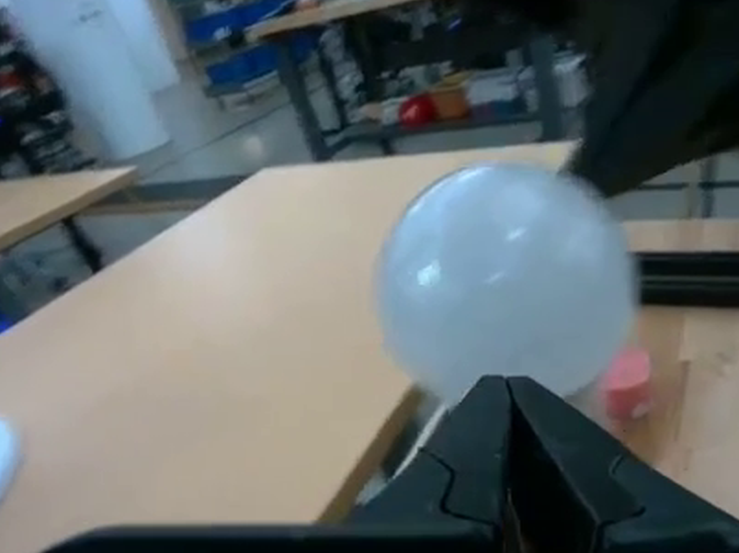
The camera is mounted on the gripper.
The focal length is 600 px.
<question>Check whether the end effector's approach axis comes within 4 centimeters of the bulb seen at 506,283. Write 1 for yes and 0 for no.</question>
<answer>1</answer>
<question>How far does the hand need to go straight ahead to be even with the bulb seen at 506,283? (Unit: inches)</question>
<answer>0.8 inches</answer>
